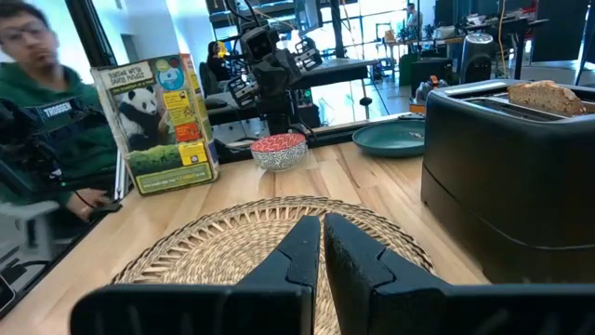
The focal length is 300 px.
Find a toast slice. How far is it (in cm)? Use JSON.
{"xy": [542, 96], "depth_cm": 27.5}
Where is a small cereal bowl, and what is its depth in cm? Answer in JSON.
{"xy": [280, 149], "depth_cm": 63.5}
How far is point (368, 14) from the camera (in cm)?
458.4
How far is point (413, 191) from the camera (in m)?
0.474
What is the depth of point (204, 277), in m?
0.358
